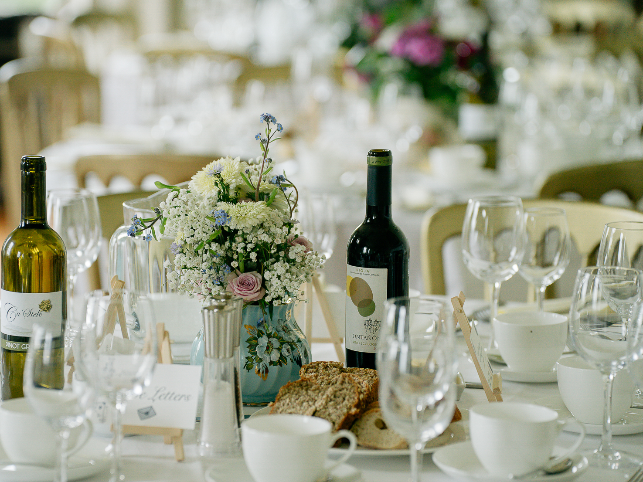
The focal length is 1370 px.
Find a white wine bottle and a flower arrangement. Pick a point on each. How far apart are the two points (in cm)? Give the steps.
White wine bottle: at (31, 281), depth: about 161.3 cm
Flower arrangement: at (236, 230), depth: about 157.6 cm
Gap across the image: about 24.9 cm
Depth gap = 161.3 - 157.6 = 3.7 cm
Straight-line distance = sqrt(gap across the image^2 + depth gap^2) = sqrt(24.9^2 + 3.7^2) = 25.2 cm
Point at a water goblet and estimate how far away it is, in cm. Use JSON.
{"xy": [609, 340], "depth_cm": 149.8}
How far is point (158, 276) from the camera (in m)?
1.712
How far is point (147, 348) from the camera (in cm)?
137.9
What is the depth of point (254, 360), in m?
1.613
